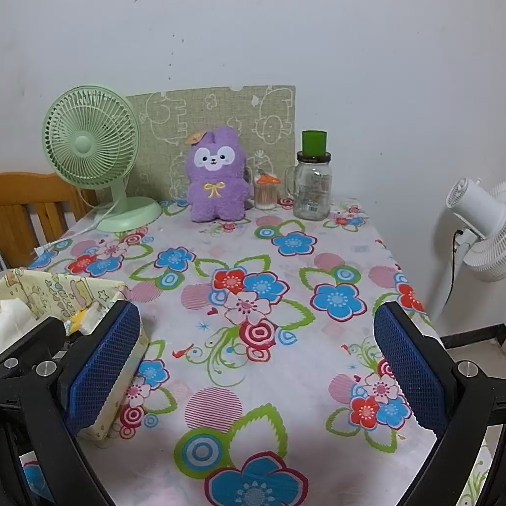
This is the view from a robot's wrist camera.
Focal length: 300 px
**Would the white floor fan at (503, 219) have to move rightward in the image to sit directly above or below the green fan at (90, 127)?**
No.

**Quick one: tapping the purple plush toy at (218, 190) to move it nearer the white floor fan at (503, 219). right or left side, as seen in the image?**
Left.

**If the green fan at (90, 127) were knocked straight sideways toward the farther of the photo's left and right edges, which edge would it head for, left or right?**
Right.

